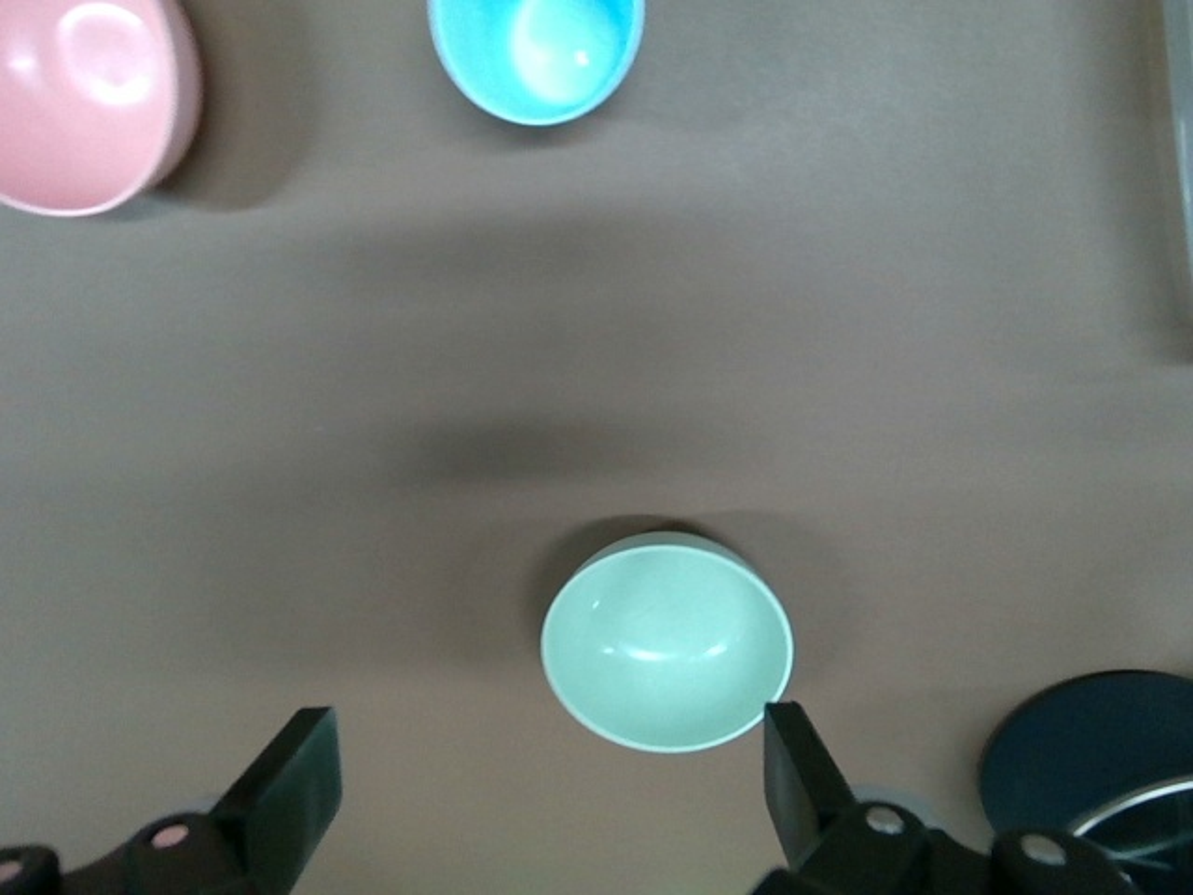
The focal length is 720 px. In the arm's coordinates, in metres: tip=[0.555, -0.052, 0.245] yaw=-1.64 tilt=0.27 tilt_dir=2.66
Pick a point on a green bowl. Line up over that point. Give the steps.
Green bowl: pixel (668, 647)
Where the gripper would land: (626, 399)
Error right in the picture ≈ 0.027 m
Error up in the picture ≈ -0.152 m
Picture right, in the arm's axes = (cos(yaw), sin(yaw)) = (cos(-1.64), sin(-1.64)) = (-0.069, -0.998)
Picture up, in the arm's axes = (-sin(yaw), cos(yaw)) = (0.998, -0.069)
Move = error right * picture right + error up * picture up = 0.027 * (-0.069, -0.998) + (-0.152) * (0.998, -0.069) = (-0.154, -0.016) m
Goal = tip + move = (0.555, -0.052) + (-0.154, -0.016) = (0.401, -0.068) m
Length of the move = sqrt((-0.154)^2 + (-0.016)^2) = 0.155 m
Lined up already (within 0.02 m)? 0.155 >= 0.02, so no
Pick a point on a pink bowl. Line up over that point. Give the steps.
Pink bowl: pixel (101, 84)
Where the gripper would land: (626, 399)
Error right in the picture ≈ -0.254 m
Error up in the picture ≈ 0.158 m
Picture right, in the arm's axes = (cos(yaw), sin(yaw)) = (cos(-1.64), sin(-1.64)) = (-0.069, -0.998)
Picture up, in the arm's axes = (-sin(yaw), cos(yaw)) = (0.998, -0.069)
Move = error right * picture right + error up * picture up = -0.254 * (-0.069, -0.998) + 0.158 * (0.998, -0.069) = (0.175, 0.243) m
Goal = tip + move = (0.555, -0.052) + (0.175, 0.243) = (0.730, 0.191) m
Length of the move = sqrt(0.175^2 + 0.243^2) = 0.299 m
Lined up already (within 0.02 m)? 0.299 >= 0.02, so no
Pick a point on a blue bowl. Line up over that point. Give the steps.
Blue bowl: pixel (532, 60)
Where the gripper would land: (626, 399)
Error right in the picture ≈ -0.043 m
Error up in the picture ≈ 0.164 m
Picture right, in the arm's axes = (cos(yaw), sin(yaw)) = (cos(-1.64), sin(-1.64)) = (-0.069, -0.998)
Picture up, in the arm's axes = (-sin(yaw), cos(yaw)) = (0.998, -0.069)
Move = error right * picture right + error up * picture up = -0.043 * (-0.069, -0.998) + 0.164 * (0.998, -0.069) = (0.167, 0.032) m
Goal = tip + move = (0.555, -0.052) + (0.167, 0.032) = (0.722, -0.020) m
Length of the move = sqrt(0.167^2 + 0.032^2) = 0.170 m
Lined up already (within 0.02 m)? 0.170 >= 0.02, so no
